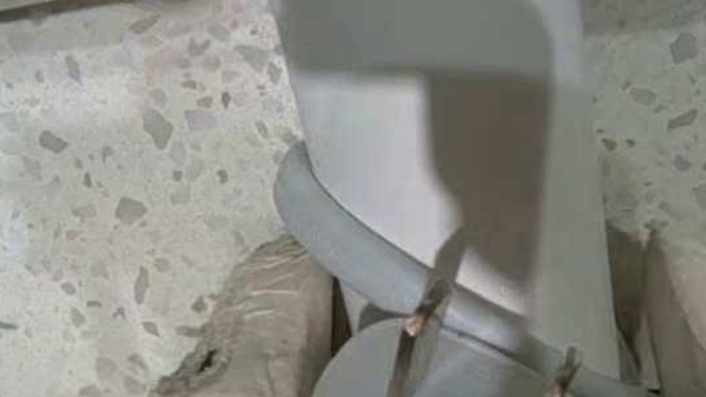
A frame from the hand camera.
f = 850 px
the spot at (28, 392) rearward offset from the spot at (607, 25) (cm): 2.2
the spot at (144, 319) z distance from camera (cm): 16.2
the spot at (192, 300) camera range (cm): 16.0
the spot at (29, 395) distance from the spot at (192, 300) (cm): 3.9
est. distance the spot at (53, 298) to the spot at (607, 25) (cm): 11.1
direct distance the spot at (144, 319)–the spot at (28, 392) (cm): 2.8
the spot at (214, 154) z distance from camera (cm): 15.5
